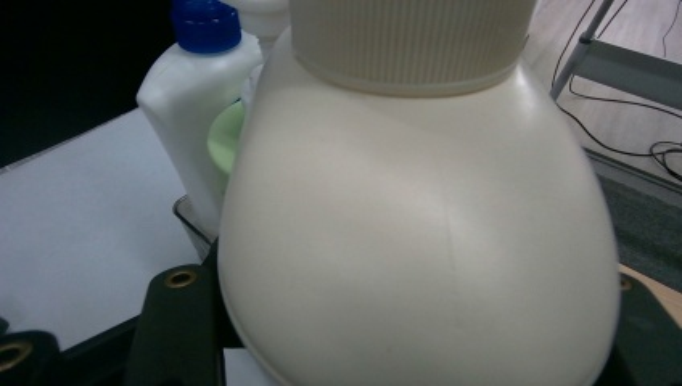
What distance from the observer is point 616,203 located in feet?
4.160

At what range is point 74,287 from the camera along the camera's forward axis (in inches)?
12.58

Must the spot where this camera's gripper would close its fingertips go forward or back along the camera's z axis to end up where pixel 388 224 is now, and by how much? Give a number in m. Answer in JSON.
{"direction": "back", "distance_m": 0.055}

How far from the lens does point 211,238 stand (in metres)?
0.289

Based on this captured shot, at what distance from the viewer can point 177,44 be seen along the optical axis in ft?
0.670

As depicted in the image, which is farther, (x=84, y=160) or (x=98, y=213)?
(x=84, y=160)

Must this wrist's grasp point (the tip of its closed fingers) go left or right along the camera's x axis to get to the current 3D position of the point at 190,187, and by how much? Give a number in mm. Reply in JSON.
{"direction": "left", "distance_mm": 113}

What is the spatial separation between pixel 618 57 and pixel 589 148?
0.377m

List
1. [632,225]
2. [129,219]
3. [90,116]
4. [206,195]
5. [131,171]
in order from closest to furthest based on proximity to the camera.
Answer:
[206,195], [129,219], [131,171], [90,116], [632,225]

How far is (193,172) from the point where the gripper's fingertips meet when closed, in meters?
0.156

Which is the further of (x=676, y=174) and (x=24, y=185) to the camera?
(x=676, y=174)

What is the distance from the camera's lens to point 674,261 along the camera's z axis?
1.121 metres

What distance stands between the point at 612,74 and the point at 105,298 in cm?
166.4

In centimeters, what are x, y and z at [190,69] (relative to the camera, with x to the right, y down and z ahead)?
(-8.4, -6.8, 19.4)

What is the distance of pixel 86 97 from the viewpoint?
0.588 meters

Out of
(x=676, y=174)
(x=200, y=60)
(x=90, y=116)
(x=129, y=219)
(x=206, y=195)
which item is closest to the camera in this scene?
(x=200, y=60)

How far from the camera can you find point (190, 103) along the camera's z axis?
0.645 feet

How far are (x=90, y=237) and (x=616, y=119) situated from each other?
6.625 feet

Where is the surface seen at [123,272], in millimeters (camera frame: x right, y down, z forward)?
(-208, 77, 332)

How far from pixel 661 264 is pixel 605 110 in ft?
2.825

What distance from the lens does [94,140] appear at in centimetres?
45.1

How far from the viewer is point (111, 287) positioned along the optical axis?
0.322 metres

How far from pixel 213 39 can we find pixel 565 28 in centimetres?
261.0

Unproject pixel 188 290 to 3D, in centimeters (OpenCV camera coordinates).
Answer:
(-3.3, 2.1, 7.6)

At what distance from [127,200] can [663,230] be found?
5.184ft

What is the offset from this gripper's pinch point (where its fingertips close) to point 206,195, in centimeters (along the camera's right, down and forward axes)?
(-10.3, -0.4, 13.4)

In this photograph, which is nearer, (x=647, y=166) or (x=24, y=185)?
(x=24, y=185)
